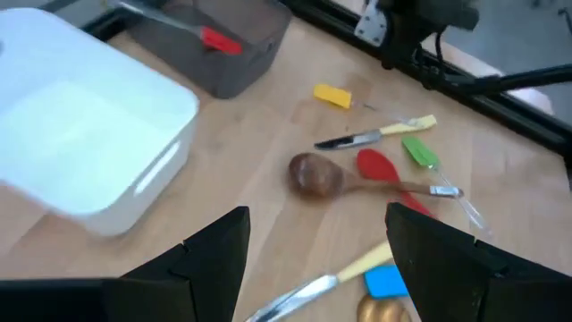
To line up with the smooth grey bin near <253, 21>, should the gripper head left or head right?
Answer: left
To bring the cream-handled knife near <416, 124> to the smooth grey bin near <253, 21>, should the robot move it toward the left or the right side of the image?
Answer: left
In the wrist camera image, does the smooth grey bin near <253, 21> need to be moved right or left to be at the green spatula near <424, 156>?
Answer: right
To decrease the distance from the smooth grey bin near <253, 21>, which vertical direction in the image should the gripper take?
Answer: up
The smooth grey bin near <253, 21> won't move. To reach it, does the cream-handled knife near <416, 124> go up or down in the image?
Answer: up
In the image, to move the smooth grey bin near <253, 21> to the green spatula near <424, 156>, is the direction down or up?
Answer: down
Does a forward translation of 50 centimetres leave the gripper's fingertips short of the point level with the green spatula near <424, 156>? Reply YES or NO.
Answer: NO
